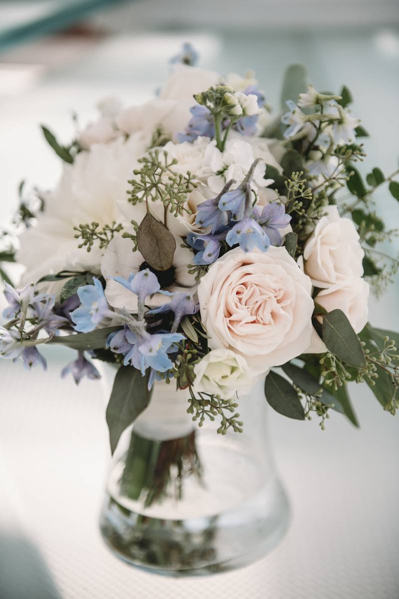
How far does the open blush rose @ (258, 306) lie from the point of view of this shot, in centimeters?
Roughly 57.5 centimetres from the viewpoint.
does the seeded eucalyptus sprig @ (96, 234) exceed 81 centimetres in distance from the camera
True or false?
False.
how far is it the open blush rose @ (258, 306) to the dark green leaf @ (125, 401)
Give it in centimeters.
Best guess: 11.2 centimetres.
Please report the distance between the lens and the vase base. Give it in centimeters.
Somewhere near 71.4 centimetres.
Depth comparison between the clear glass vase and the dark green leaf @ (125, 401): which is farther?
The farther one is the clear glass vase.
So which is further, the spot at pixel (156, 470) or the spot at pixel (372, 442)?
The spot at pixel (372, 442) is more distant.
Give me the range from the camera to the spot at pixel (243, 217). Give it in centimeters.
Roughly 55.6 centimetres from the viewpoint.
